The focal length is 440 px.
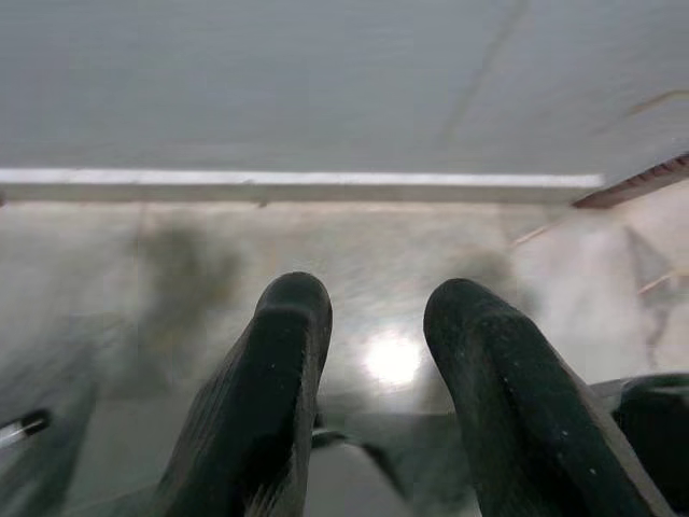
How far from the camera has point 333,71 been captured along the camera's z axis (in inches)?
14.05

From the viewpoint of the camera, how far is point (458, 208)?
0.703 meters

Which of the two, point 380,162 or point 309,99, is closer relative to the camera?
point 309,99

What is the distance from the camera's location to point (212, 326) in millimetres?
646

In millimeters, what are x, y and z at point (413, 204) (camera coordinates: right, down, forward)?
(104, -85, 697)

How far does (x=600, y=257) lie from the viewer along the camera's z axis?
717 millimetres

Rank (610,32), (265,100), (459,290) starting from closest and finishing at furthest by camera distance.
(459,290) → (610,32) → (265,100)

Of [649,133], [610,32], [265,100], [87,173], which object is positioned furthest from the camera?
[87,173]

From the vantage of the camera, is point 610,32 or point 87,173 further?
point 87,173

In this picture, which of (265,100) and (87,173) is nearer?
(265,100)

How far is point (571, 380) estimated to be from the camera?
0.064 metres

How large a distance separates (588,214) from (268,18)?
2.075ft

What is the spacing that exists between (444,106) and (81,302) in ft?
1.876

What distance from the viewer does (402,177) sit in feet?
2.008

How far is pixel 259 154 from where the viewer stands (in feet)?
1.733

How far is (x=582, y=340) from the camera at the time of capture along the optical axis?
69.6 centimetres

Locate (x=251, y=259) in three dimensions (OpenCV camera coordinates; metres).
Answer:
(-0.147, 0.002, 0.665)

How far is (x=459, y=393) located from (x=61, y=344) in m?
0.703

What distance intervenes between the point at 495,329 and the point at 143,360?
0.659 metres

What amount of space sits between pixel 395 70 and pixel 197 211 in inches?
16.56

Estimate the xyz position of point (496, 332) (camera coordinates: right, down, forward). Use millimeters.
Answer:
(25, 12, 73)

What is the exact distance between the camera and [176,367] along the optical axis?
2.078 ft

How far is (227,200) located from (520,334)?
641mm
